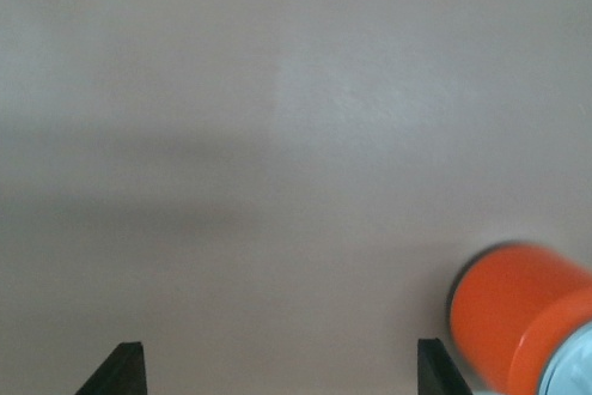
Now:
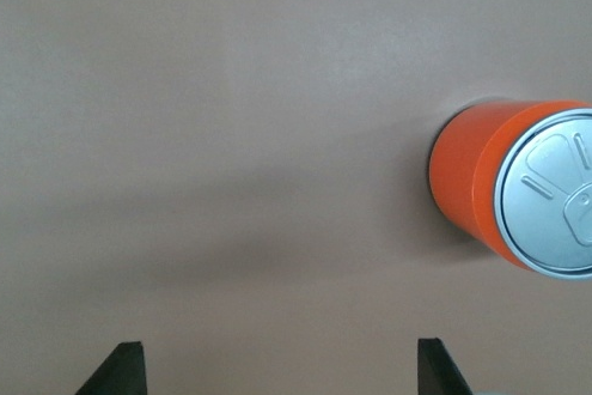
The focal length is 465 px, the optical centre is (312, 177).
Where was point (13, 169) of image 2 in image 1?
[10, 210]
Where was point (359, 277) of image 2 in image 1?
[356, 390]
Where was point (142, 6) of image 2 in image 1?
[194, 71]
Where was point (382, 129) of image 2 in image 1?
[413, 248]
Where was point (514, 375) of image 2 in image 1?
out of view
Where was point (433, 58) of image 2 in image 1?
[481, 188]
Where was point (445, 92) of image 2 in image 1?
[484, 225]
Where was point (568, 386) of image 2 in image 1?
out of view
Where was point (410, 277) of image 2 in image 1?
out of view
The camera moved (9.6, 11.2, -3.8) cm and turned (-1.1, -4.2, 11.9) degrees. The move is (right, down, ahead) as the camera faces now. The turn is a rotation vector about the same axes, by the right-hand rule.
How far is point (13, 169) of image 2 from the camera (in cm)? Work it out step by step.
Same point in image 1: (10, 210)
Lens distortion: small
Corrected for the turn = (10, 210) rotated by (1.1, 4.2, -11.9) degrees = (68, 255)
Parallax in y = 255 - 169 = 86 px
Pixels from centre = 255 - 177 = 78 px
Depth = (focal length * move down - pixels from centre * move ahead) / parallax = (465 * 11.2 - 78 * (-3.8)) / 86 = (5208 - (-296.4)) / 86 = 5504.4 / 86 = 64.0 cm
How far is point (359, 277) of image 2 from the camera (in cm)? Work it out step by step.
Same point in image 1: (356, 390)
Lens distortion: small
Corrected for the turn = (356, 390) rotated by (1.1, 4.2, -11.9) degrees = (432, 365)
Parallax in y = 365 - 277 = 88 px
Pixels from centre = 365 - 177 = 188 px
Depth = (focal length * move down - pixels from centre * move ahead) / parallax = (465 * 11.2 - 188 * (-3.8)) / 88 = (5208 - (-714.4)) / 88 = 5922.4 / 88 = 67.3 cm
